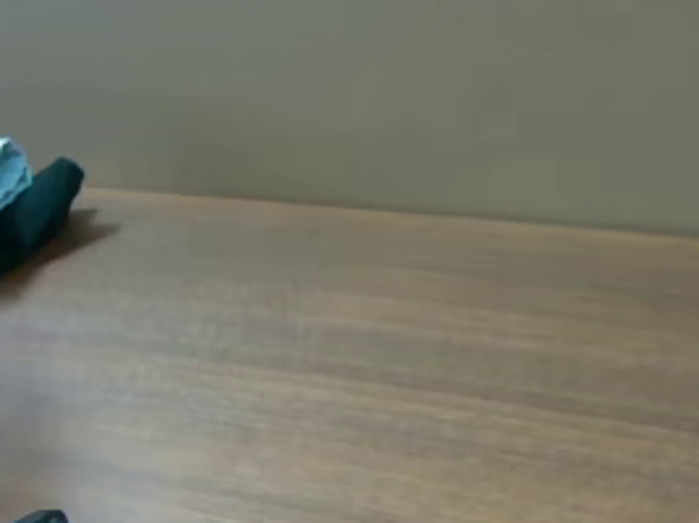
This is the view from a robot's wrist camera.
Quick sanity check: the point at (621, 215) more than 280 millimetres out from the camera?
Yes
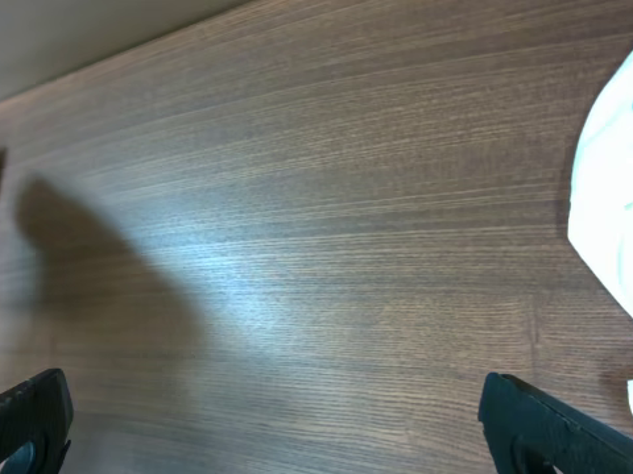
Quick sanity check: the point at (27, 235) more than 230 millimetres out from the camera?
Yes
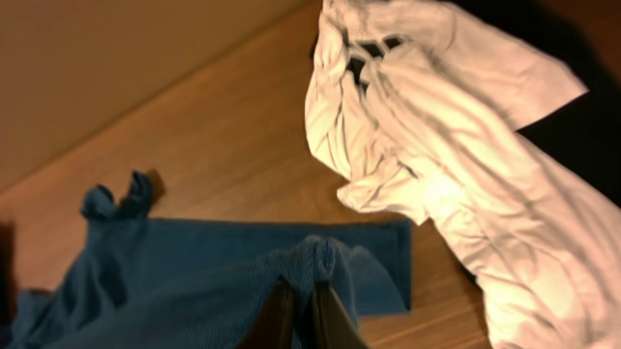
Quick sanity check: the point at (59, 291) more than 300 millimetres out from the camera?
Yes
